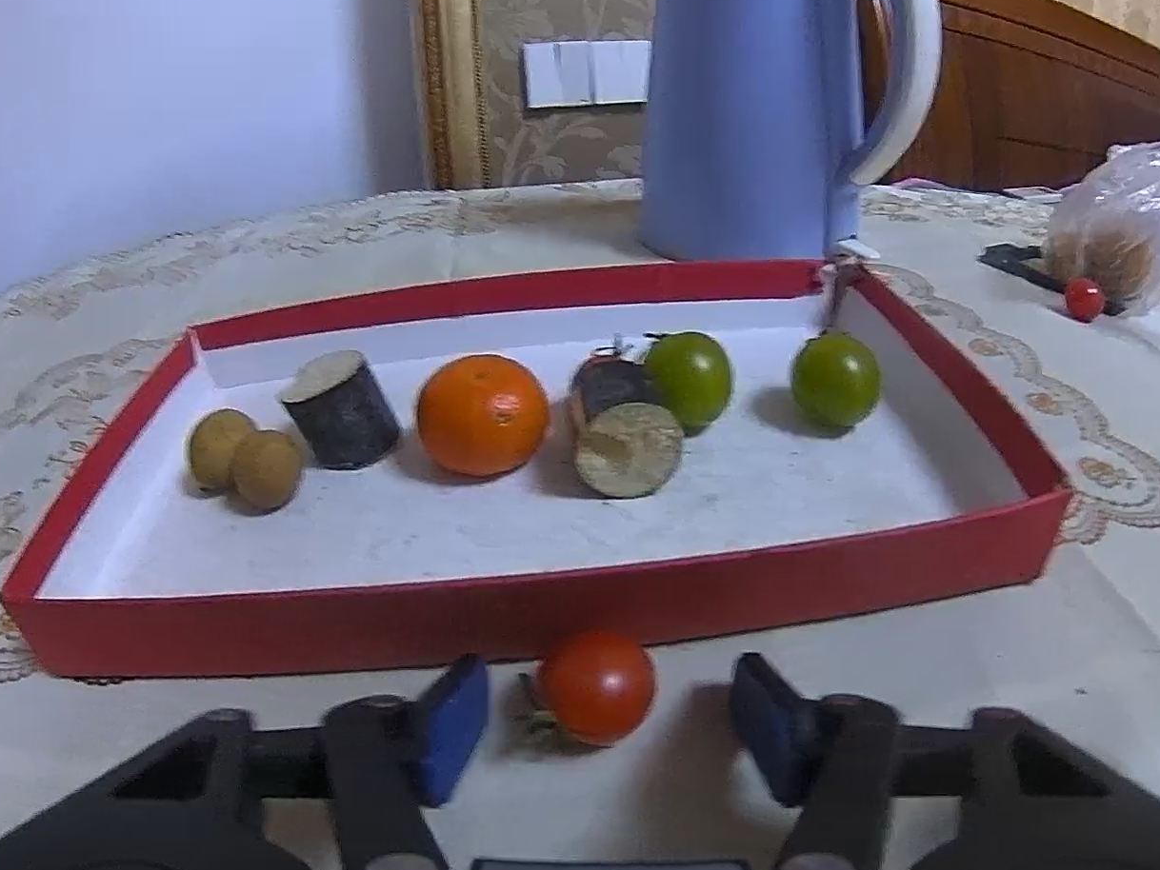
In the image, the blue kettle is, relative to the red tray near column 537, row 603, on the right.
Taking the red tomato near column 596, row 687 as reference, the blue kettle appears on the right side in the photo.
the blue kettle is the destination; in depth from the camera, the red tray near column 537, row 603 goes farther
